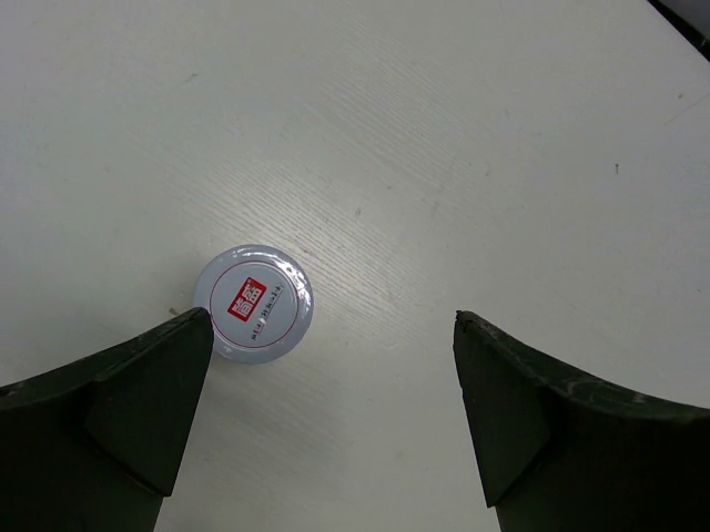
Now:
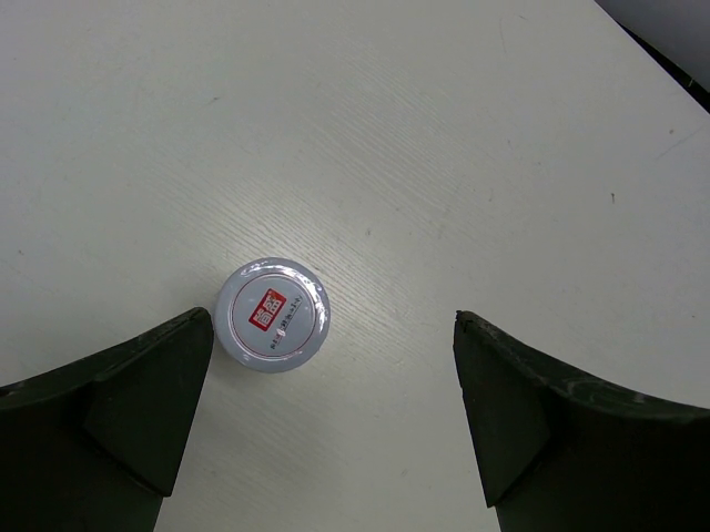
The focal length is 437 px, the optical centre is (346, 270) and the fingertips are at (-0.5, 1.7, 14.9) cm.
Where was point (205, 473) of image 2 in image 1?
[198, 461]
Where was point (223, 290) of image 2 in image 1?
[200, 279]
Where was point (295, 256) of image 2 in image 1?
[283, 239]
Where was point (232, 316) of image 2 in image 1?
[210, 306]
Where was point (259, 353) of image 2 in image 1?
[239, 344]
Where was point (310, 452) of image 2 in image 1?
[302, 437]
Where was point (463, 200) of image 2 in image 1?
[458, 175]
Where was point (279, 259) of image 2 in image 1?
[259, 246]
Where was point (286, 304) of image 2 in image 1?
[266, 293]
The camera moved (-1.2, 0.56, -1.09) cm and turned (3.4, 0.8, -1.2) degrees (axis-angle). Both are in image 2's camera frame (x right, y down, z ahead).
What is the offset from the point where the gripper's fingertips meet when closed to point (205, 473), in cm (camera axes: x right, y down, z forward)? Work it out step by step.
Same point in image 1: (198, 461)
Lens distortion: small
With the camera's turn undone = (198, 461) rotated by (-3.4, -0.8, 1.2) degrees = (182, 490)
Parallax in x = 182 - 205 = -23 px
Pixels from centre = 182 - 346 = -164 px
Depth = (focal length * move right - pixels from centre * move ahead) / parallax = (437 * (-1.2) - (-164) * (-1.09)) / (-23) = (-524.4 - 178.76) / (-23) = -703.16 / (-23) = 30.6 cm
Right of the camera ≈ -10.0 cm
Down from the camera ≈ 14.4 cm
From the fingertips = (right, down, depth) - fingertips = (-10.0, 14.4, 30.6) - (-0.5, 1.7, 14.9) = (-9.5, 12.7, 15.7) cm
Between the fingers? no
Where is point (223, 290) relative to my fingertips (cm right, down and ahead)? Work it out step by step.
Same point in image 1: (200, 279)
Lens distortion: small
With the camera's turn undone = (200, 279) rotated by (-3.4, -0.8, 1.2) degrees = (192, 302)
Parallax in x = 192 - 223 = -31 px
Pixels from centre = 192 - 346 = -154 px
Depth = (focal length * move right - pixels from centre * move ahead) / parallax = (437 * (-1.2) - (-154) * (-1.09)) / (-31) = (-524.4 - 167.86) / (-31) = -692.26 / (-31) = 22.3 cm
Right of the camera = (x - centre x) * depth / focal length = (223 - 346) * 22.3 / 437 = -6.3 cm
Down from the camera = (y - centre y) * depth / focal length = (290 - 270) * 22.3 / 437 = 1.0 cm
From the fingertips = (right, down, depth) - fingertips = (-6.3, 1.0, 22.3) - (-0.5, 1.7, 14.9) = (-5.8, -0.7, 7.4) cm
Between the fingers? no
